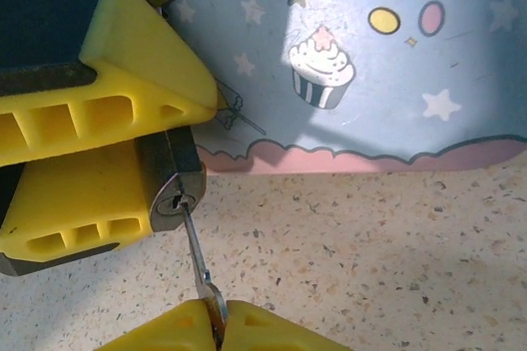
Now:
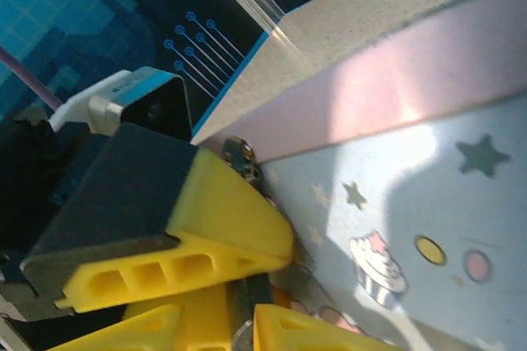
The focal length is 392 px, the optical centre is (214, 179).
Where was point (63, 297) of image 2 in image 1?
moved
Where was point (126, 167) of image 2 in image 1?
moved
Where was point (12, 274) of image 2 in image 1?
moved
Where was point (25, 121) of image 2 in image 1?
out of view
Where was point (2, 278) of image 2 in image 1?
out of view
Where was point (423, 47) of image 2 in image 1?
out of view
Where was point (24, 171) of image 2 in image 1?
out of view
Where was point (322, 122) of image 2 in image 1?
out of view
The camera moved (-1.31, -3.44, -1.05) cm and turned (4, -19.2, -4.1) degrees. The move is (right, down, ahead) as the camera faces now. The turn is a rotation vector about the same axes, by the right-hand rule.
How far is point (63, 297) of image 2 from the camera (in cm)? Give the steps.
Same point in image 1: it moved, so can't triangulate
Depth by eye: about 10.2 cm
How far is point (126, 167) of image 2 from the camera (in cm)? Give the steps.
Same point in image 1: it moved, so can't triangulate
Depth by eye: about 11.4 cm
